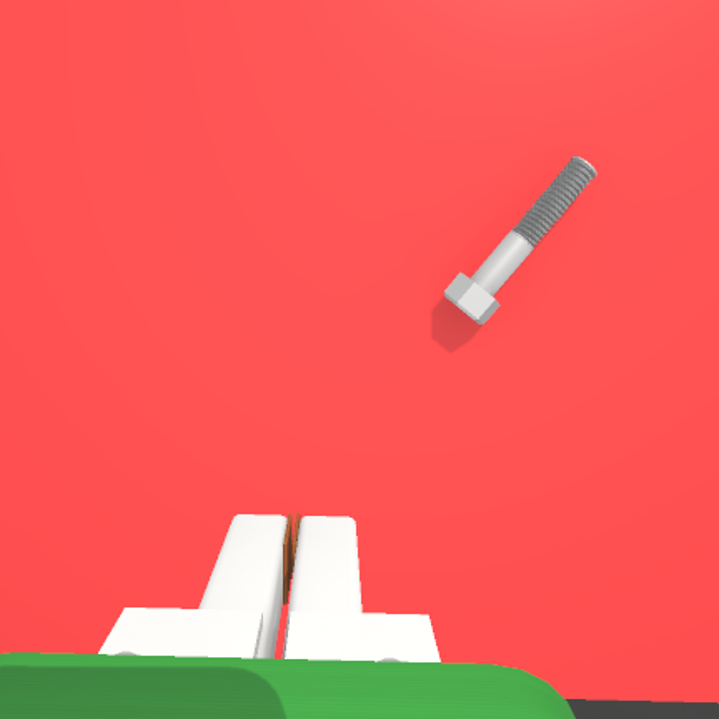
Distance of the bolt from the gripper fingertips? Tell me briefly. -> Around 120 millimeters to the bolt.
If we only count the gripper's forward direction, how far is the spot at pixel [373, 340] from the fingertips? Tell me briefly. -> Around 79 millimeters forward.
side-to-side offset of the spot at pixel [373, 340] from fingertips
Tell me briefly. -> Best guess: 24 millimeters to the right.
